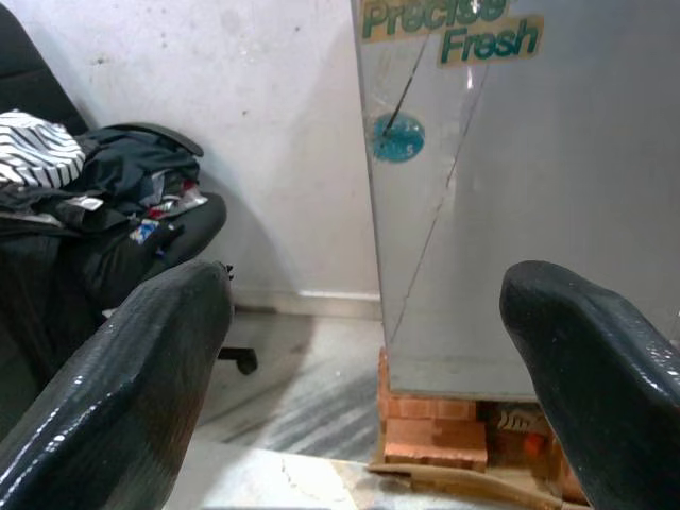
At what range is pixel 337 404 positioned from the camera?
1.096 m

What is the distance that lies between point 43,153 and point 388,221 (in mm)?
761

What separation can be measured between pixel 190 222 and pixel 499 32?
767 mm

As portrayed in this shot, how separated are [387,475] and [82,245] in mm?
780

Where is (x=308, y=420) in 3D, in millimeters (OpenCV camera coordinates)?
(-83, 407, 1065)

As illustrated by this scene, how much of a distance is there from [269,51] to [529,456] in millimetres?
1077

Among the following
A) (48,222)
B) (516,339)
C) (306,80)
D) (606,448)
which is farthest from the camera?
(306,80)

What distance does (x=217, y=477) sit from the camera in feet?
3.161

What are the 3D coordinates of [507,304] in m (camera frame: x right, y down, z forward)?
(0.037, 0.011, 0.098)

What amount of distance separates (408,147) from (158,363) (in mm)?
566

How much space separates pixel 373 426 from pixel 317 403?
162 mm

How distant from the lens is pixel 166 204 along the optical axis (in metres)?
1.025

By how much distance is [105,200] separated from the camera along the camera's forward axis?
3.040 feet

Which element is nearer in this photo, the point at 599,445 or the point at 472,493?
the point at 599,445

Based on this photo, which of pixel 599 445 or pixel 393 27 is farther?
pixel 393 27

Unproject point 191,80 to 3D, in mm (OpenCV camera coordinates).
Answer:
(-387, -451, 1107)

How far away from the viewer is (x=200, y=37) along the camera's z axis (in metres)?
1.043

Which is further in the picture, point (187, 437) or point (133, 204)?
point (133, 204)

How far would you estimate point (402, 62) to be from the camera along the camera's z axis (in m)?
0.545

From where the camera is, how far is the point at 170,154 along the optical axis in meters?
1.077

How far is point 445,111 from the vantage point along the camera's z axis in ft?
1.841

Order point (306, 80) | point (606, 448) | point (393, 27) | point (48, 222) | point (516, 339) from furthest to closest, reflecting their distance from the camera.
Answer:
point (306, 80) → point (48, 222) → point (393, 27) → point (516, 339) → point (606, 448)

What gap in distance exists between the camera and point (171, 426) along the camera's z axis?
2.75 inches
